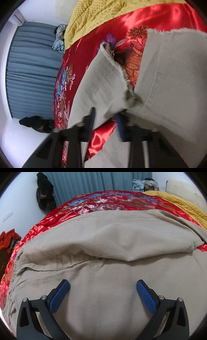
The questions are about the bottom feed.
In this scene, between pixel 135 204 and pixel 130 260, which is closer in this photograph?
pixel 130 260

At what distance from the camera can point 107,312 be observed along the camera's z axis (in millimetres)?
65

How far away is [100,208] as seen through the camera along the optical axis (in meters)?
0.281

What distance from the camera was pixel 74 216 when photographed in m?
0.253

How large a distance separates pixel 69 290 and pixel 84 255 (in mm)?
56

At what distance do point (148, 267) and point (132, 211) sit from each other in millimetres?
217

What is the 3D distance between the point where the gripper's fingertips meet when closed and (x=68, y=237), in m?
0.121

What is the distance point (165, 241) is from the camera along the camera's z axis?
0.100 meters

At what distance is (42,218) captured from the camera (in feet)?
5.213

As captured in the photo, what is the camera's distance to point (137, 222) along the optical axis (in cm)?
18.1

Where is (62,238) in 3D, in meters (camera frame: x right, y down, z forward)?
(-0.095, -0.045, 0.170)

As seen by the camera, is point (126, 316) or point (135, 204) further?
point (135, 204)

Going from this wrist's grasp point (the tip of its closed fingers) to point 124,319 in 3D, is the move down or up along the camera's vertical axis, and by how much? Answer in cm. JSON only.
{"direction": "down", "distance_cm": 2.6}

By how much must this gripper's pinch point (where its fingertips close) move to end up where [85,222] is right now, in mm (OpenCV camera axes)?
(-49, -136, 77)

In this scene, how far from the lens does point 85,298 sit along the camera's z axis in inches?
3.06

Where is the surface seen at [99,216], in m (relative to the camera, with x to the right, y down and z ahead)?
(-0.008, -0.125, 0.219)

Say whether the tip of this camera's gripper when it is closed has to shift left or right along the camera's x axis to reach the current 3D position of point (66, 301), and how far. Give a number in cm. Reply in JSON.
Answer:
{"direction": "left", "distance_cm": 4.3}

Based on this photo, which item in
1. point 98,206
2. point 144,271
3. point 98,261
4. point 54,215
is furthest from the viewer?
point 54,215

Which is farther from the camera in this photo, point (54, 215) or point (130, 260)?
point (54, 215)

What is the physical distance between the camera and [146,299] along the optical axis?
6.5cm

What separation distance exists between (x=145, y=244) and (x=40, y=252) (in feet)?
0.575

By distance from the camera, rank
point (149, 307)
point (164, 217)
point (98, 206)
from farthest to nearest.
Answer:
1. point (98, 206)
2. point (164, 217)
3. point (149, 307)

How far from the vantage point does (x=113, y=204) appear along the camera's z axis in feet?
1.021

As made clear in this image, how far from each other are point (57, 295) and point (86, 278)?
4.2 centimetres

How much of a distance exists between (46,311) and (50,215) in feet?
2.150

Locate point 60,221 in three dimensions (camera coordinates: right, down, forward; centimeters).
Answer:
(-16.5, -14.4, 25.8)

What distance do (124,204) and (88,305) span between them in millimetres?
394
